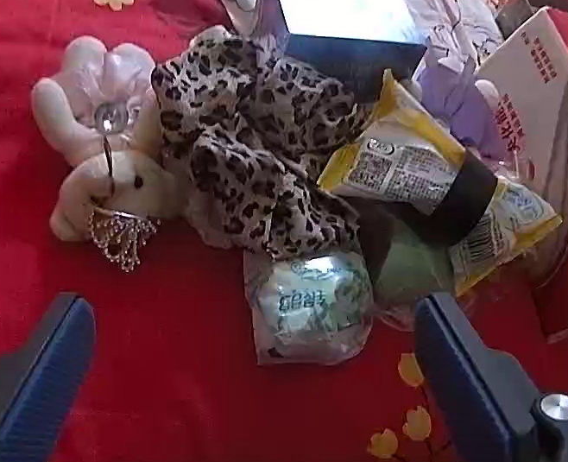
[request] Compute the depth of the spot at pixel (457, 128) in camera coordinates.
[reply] 0.269 meters
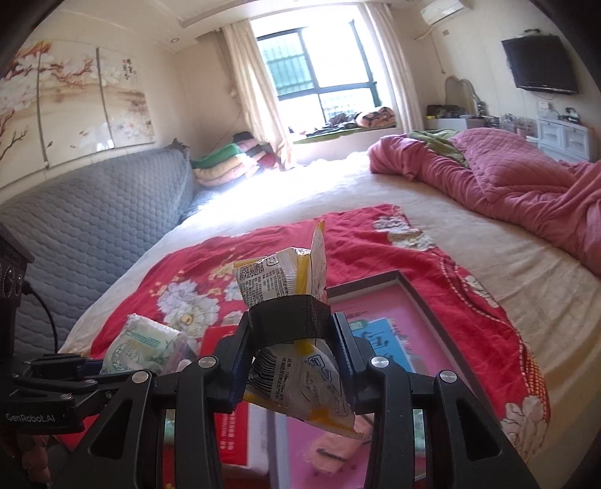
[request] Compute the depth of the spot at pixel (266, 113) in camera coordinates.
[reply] 2.297 meters
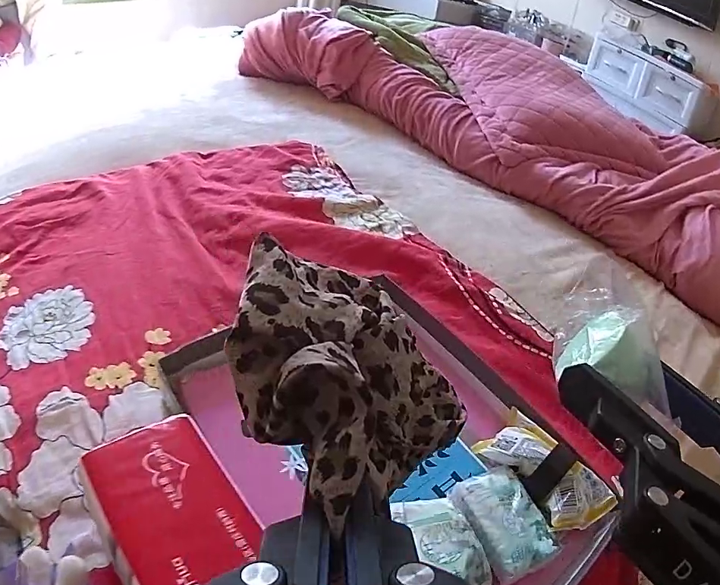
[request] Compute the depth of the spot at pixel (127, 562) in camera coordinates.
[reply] 0.161 meters
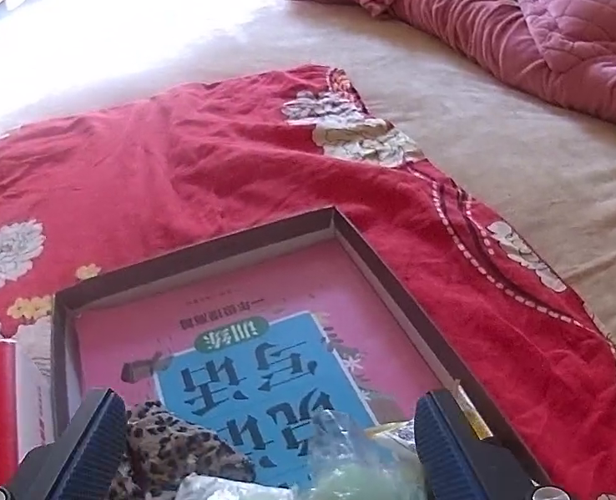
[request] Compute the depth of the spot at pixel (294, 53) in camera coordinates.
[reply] 0.798 meters
